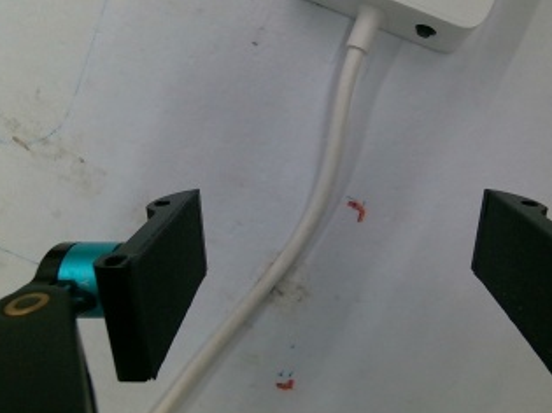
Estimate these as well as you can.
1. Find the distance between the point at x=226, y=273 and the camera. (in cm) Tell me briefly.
Depth: 19.4 centimeters.
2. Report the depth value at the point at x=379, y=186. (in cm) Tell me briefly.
Maybe 17.9 centimeters.
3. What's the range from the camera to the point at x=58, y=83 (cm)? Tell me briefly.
That's 19.8 centimeters.
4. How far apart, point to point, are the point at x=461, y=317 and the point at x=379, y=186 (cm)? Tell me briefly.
Close to 7.7 centimeters.
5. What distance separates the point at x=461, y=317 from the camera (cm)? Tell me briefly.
17.9 centimeters, roughly.
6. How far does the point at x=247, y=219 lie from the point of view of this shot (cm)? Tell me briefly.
It's roughly 19.0 centimeters from the lens.
